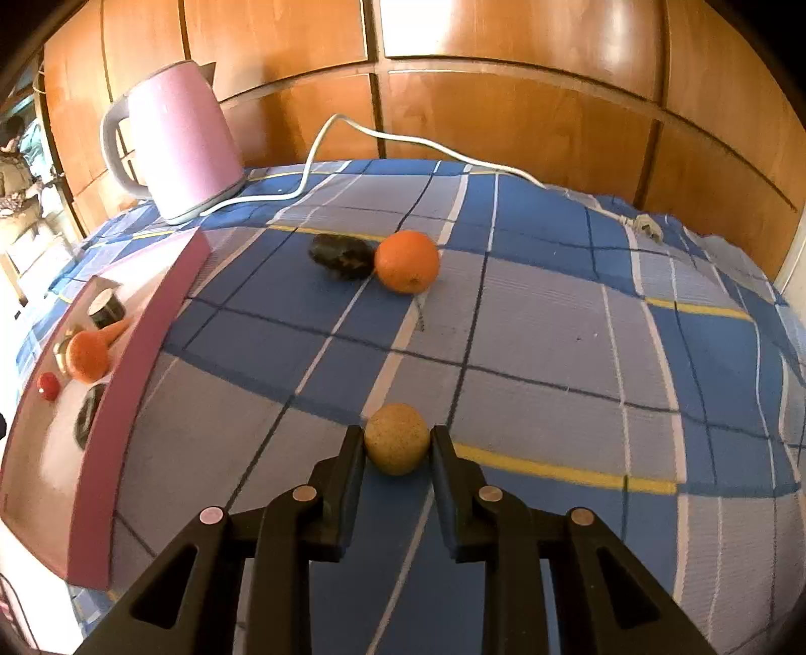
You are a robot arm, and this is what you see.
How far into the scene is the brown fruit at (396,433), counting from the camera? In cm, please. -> 10.8 centimeters
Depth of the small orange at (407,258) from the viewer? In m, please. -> 0.176 meters
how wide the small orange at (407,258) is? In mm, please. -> 39 millimeters
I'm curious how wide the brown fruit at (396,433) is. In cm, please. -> 2.5 centimeters
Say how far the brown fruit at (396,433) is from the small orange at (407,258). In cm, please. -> 10.8 centimeters
